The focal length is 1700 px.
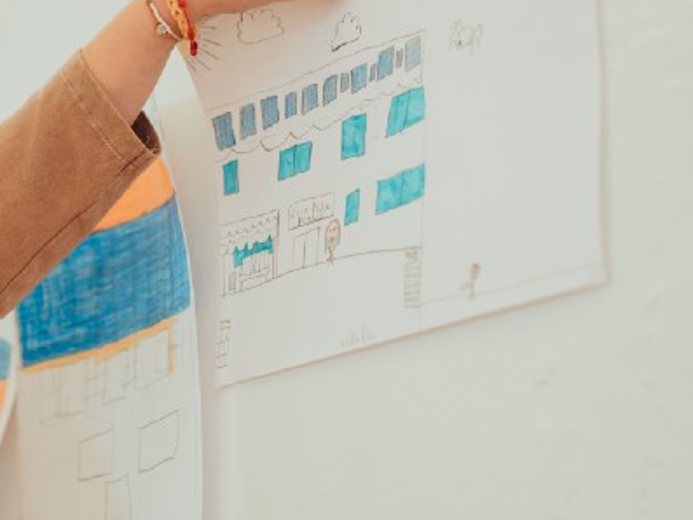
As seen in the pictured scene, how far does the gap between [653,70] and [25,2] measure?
691 millimetres

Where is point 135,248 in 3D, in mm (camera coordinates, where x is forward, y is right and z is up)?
(1249, -156, 8)

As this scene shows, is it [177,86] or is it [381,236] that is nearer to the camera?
[381,236]

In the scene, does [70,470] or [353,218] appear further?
[70,470]

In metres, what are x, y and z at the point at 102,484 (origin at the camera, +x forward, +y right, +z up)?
(1.24, -0.18, -0.16)

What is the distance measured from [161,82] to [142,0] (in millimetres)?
162

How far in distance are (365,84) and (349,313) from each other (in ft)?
0.47

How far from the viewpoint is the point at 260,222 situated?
1.14 m

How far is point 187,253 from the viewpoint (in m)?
1.20

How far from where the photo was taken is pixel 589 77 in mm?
943

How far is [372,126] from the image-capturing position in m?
1.06

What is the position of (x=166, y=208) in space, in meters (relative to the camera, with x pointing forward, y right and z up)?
(1.22, -0.13, 0.04)

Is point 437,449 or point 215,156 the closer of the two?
point 437,449

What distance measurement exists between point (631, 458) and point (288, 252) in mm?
301

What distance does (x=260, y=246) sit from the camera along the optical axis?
1.14 m

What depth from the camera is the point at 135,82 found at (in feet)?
3.58

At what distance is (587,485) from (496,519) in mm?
65

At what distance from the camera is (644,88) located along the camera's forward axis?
921 millimetres

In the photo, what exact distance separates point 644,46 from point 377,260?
0.21m

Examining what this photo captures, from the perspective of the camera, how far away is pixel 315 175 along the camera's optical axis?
1102mm

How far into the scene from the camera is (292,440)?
110 centimetres
